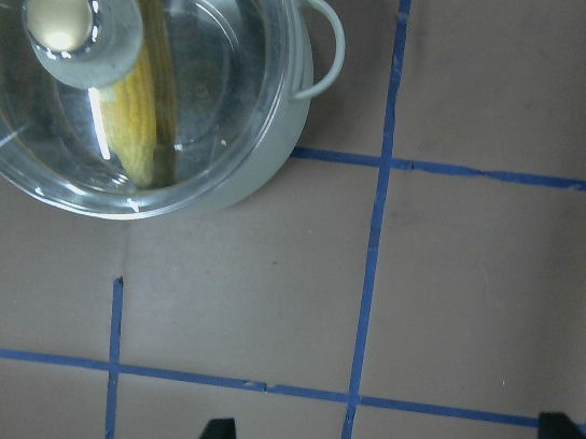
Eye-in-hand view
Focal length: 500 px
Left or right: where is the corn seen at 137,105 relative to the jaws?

left

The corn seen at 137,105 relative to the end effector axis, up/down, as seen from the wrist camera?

up by 5.5 inches

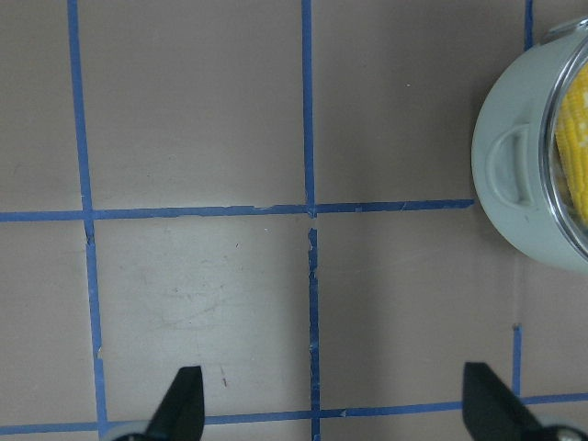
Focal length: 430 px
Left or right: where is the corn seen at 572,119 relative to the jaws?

right

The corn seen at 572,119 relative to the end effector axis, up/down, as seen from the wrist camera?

up by 4.9 inches

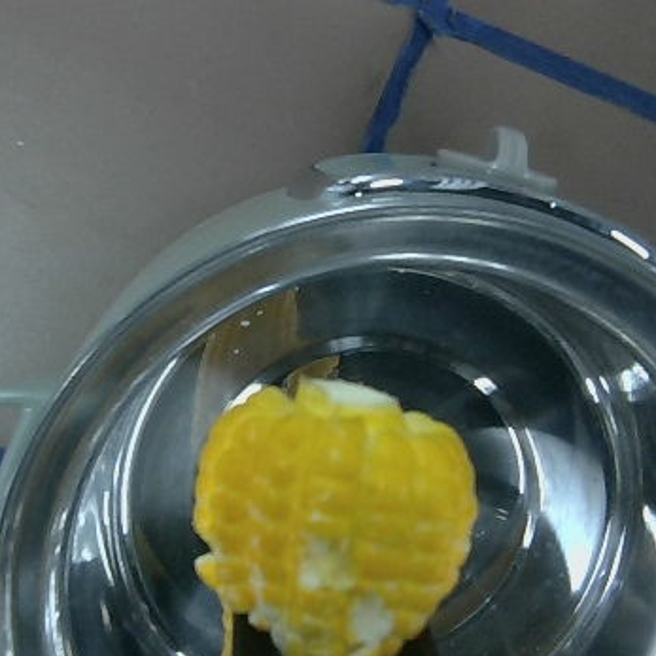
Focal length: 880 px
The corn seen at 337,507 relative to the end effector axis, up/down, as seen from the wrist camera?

up by 1.4 inches

